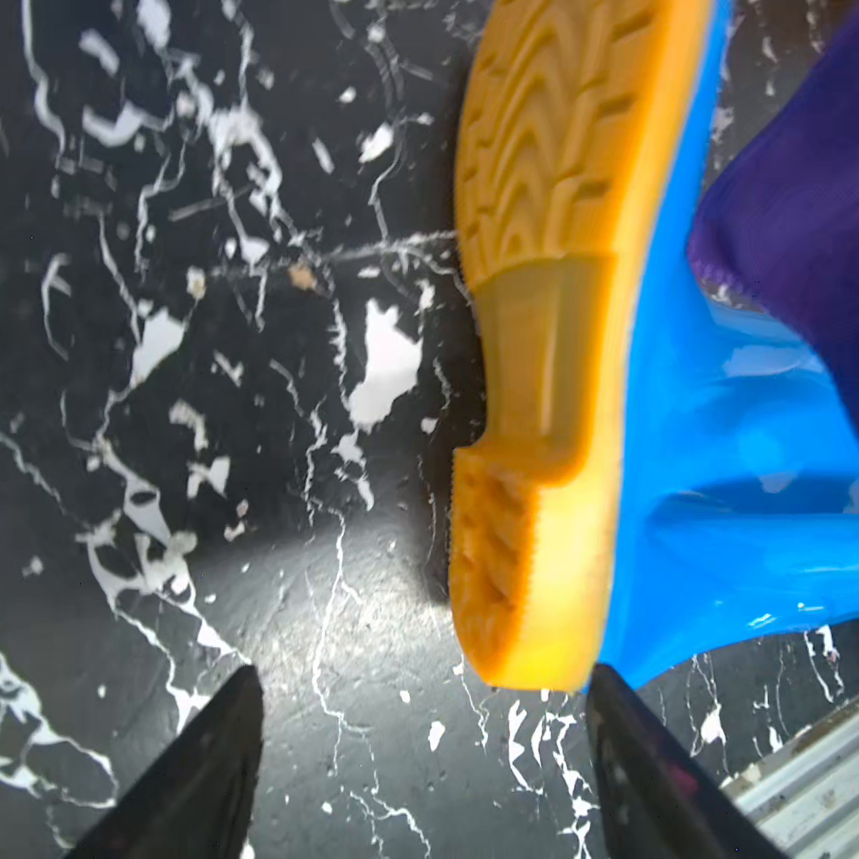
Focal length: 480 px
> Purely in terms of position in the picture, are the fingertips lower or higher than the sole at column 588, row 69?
lower
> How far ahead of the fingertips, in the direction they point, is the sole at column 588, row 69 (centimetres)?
~8.2 cm
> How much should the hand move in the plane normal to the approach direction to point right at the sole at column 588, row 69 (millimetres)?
40 mm to the right, 107 mm up
